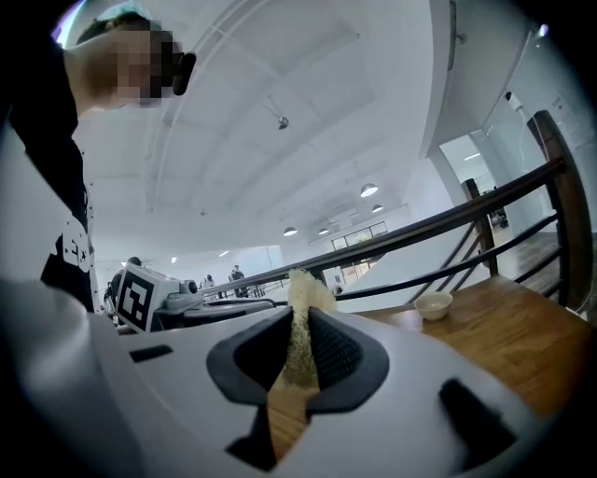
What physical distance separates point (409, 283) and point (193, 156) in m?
3.931

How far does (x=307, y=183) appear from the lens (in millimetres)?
4619

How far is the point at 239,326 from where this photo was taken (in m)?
0.070

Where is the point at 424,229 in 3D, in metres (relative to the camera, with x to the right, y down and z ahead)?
(0.481, -0.040, 0.450)

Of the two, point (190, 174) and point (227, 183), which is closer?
point (190, 174)

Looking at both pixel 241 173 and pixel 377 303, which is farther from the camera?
pixel 241 173

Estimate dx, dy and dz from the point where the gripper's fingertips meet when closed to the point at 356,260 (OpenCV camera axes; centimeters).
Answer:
(26.3, 5.0, 53.0)

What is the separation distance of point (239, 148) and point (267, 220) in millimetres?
3473

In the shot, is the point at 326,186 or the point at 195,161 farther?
the point at 326,186

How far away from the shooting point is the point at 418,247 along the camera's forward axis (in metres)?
1.617

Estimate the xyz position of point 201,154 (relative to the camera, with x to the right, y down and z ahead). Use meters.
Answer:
(-2.205, -1.854, 2.398)

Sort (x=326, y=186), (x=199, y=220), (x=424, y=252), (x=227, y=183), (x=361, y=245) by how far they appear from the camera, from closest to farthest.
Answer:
(x=361, y=245), (x=424, y=252), (x=227, y=183), (x=199, y=220), (x=326, y=186)

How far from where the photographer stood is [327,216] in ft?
21.370

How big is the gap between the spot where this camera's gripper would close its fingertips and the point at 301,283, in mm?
19

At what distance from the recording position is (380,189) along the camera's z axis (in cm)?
484.8

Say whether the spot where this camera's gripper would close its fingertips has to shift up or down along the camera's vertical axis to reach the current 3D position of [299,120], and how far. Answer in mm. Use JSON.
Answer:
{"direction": "up", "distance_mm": 2534}

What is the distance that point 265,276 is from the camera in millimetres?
973

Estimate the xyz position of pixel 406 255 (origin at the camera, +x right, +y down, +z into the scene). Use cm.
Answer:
(144.4, 22.4, 169.7)

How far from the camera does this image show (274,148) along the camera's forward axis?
298.8 centimetres

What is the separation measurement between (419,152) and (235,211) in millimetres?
5734

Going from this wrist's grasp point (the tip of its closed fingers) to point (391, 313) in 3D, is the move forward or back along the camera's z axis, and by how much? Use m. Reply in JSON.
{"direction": "forward", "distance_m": 0.332}

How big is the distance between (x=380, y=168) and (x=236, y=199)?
5.164 meters

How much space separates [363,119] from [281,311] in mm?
4071

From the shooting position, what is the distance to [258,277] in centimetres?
101.7

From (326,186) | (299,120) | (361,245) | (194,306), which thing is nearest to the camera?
(194,306)

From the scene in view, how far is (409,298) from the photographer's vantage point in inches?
64.42

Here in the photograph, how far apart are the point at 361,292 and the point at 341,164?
14.480 ft
